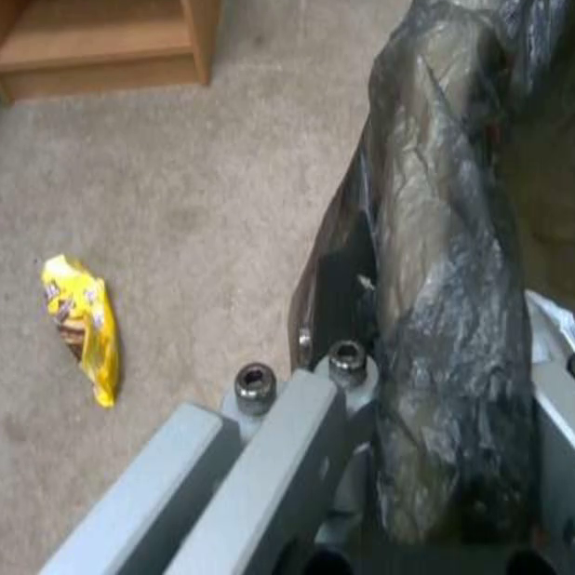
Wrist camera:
[request] What's the grasp width for the yellow snack wrapper at (77, 303)?
A. 1.5 inches
B. 0.8 inches
C. 2.9 inches
[reply] C
